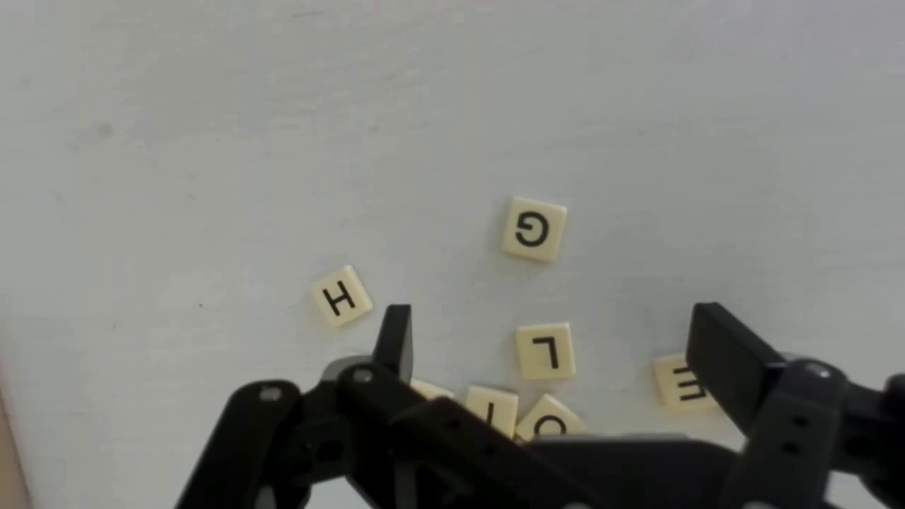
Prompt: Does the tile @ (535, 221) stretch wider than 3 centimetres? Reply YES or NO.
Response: NO

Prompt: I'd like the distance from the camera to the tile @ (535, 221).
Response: 17.3 centimetres

